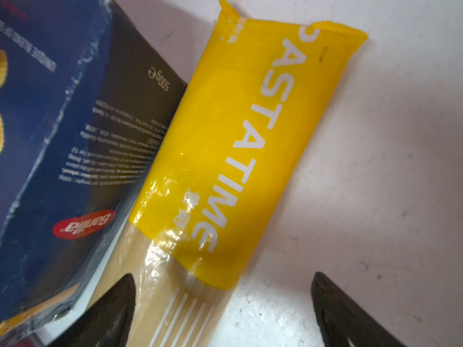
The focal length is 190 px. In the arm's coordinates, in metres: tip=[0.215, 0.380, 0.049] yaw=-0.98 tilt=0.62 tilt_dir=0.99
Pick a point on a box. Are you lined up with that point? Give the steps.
Box: pixel (68, 94)
Going straight down, the gripper lands at: (224, 272)
Error right in the image ~ -0.051 m
Error up in the image ~ 0.078 m
Image right, in the arm's axes = (cos(yaw), sin(yaw)) = (cos(-0.98), sin(-0.98)) = (0.557, -0.830)
Image up, in the arm's axes = (-sin(yaw), cos(yaw)) = (0.830, 0.557)
Move = error right * image right + error up * image up = -0.051 * (0.557, -0.830) + 0.078 * (0.830, 0.557) = (0.036, 0.086) m
Goal = tip + move = (0.215, 0.380) + (0.036, 0.086) = (0.251, 0.466) m
Length of the move = sqrt(0.036**2 + 0.086**2) = 0.093 m
Lined up (within 0.02 m)? 0.093 >= 0.02, so no
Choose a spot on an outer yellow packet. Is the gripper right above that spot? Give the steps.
Outer yellow packet: pixel (261, 88)
Going straight down, the gripper lands at: (224, 272)
Error right in the image ~ 0.022 m
Error up in the image ~ 0.094 m
Image right, in the arm's axes = (cos(yaw), sin(yaw)) = (cos(-0.98), sin(-0.98)) = (0.557, -0.830)
Image up, in the arm's axes = (-sin(yaw), cos(yaw)) = (0.830, 0.557)
Move = error right * image right + error up * image up = 0.022 * (0.557, -0.830) + 0.094 * (0.830, 0.557) = (0.090, 0.034) m
Goal = tip + move = (0.215, 0.380) + (0.090, 0.034) = (0.305, 0.414) m
Length of the move = sqrt(0.090**2 + 0.034**2) = 0.096 m
Lined up (within 0.02 m)? 0.096 >= 0.02, so no
